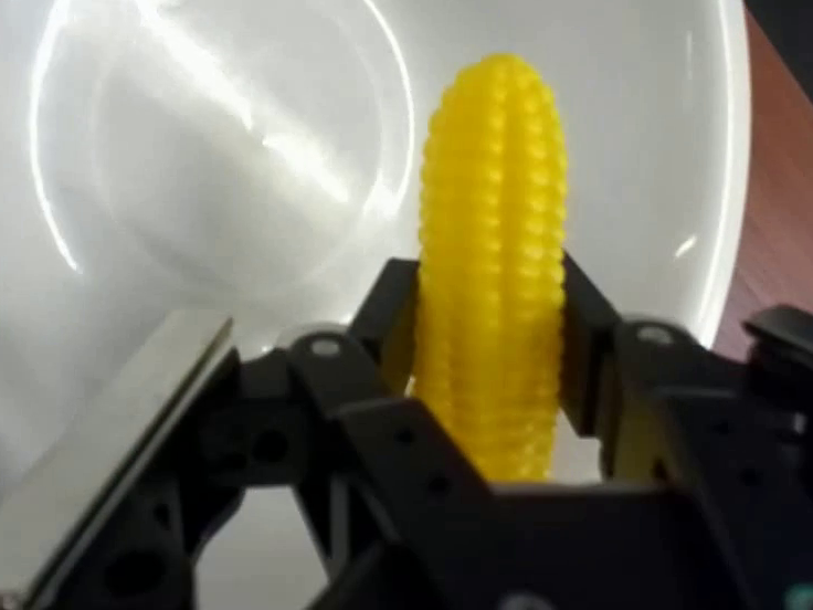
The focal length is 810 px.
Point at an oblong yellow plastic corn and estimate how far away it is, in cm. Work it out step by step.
Pixel: (494, 153)
Opposite edges: (420, 264), (562, 269)
Apparent span = √((562 - 420)² + (269 - 264)²) = 142 px
True span ≈ 2.6 cm
Distance = focal length × true span / apparent span = 810 × 2.6 / 142 = 14.8 cm
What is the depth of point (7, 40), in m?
0.162
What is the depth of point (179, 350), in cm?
12.3
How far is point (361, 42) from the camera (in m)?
0.213
